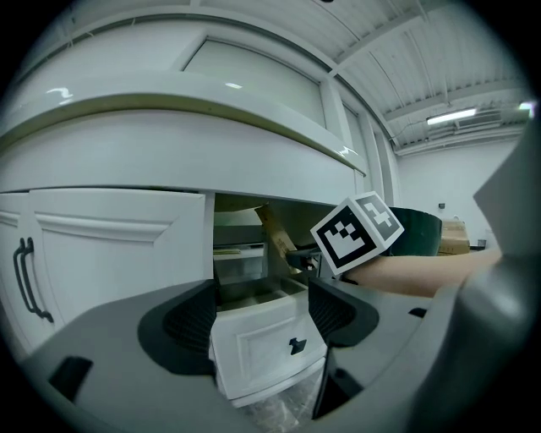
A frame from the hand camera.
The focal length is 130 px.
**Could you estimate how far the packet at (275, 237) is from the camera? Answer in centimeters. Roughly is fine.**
Somewhere near 30 centimeters.

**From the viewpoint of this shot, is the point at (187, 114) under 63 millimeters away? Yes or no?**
No.

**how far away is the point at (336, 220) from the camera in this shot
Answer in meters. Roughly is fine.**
0.13 meters from the camera.

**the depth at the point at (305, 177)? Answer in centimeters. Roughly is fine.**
Roughly 18 centimeters.

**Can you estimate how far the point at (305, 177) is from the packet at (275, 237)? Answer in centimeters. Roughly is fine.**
Around 16 centimeters.

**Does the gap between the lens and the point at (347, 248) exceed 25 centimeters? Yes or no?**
No.

